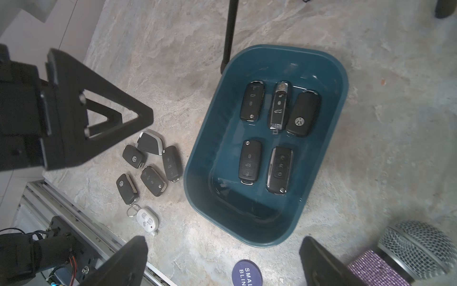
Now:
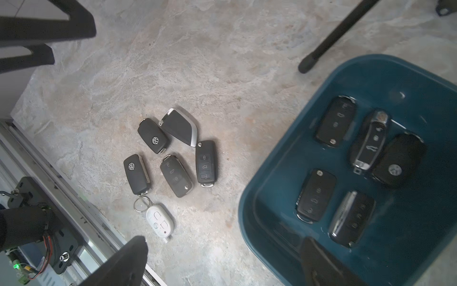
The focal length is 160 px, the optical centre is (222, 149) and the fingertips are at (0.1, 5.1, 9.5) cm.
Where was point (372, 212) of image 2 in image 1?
[291, 159]
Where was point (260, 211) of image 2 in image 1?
[214, 187]
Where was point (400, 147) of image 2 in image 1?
[300, 103]
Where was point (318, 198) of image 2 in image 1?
[250, 162]
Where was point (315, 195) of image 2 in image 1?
[248, 160]
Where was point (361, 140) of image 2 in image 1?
[271, 108]
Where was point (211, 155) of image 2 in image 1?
[173, 156]
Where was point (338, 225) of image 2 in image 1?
[269, 178]
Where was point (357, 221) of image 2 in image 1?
[281, 169]
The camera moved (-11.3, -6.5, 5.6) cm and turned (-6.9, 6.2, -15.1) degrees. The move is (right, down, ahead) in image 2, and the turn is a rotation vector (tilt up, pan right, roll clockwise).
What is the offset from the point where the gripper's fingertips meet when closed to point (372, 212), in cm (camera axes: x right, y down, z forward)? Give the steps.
Match in image 1: (291, 159)
Lens distortion: small
With the camera's turn undone = (291, 159) rotated by (6.9, -6.2, 15.1) degrees = (269, 155)
Disparity in x = 269 - 372 = -103 px
Pixels from centre = 269 - 222 = 47 px
Depth = (focal length * move right - pixels from centre * move ahead) / disparity = (160 * (-11.3) - 47 * 5.6) / (-103) = (-1808 - 263.2) / (-103) = -2071.2 / (-103) = 20.1 cm
Right of the camera ~ 18.9 cm
Down from the camera ~ 7.3 cm
Offset = (right, down, depth) - fingertips = (18.9, 7.3, 20.1) - (0.1, 5.1, 9.5) = (18.8, 2.2, 10.6) cm
Between the fingers? no
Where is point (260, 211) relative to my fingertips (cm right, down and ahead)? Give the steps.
Match in image 1: (214, 187)
Lens distortion: small
With the camera's turn undone = (214, 187) rotated by (6.9, -6.2, 15.1) degrees = (190, 162)
Disparity in x = 190 - 260 = -70 px
Pixels from centre = 190 - 222 = -32 px
Depth = (focal length * move right - pixels from centre * move ahead) / disparity = (160 * (-11.3) - (-32) * 5.6) / (-70) = (-1808 - (-179.2)) / (-70) = -1628.8 / (-70) = 23.3 cm
Right of the camera ~ 5.5 cm
Down from the camera ~ 8.4 cm
Offset = (right, down, depth) - fingertips = (5.5, 8.4, 23.3) - (0.1, 5.1, 9.5) = (5.4, 3.3, 13.8) cm
Between the fingers? no
